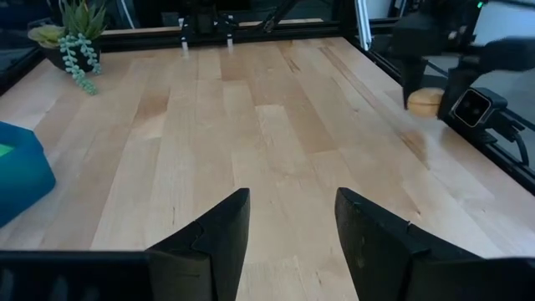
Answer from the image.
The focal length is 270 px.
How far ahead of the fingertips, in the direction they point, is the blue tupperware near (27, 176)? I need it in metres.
About 0.152m
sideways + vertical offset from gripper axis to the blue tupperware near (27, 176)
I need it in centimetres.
Left by 25.9cm / down by 6.0cm
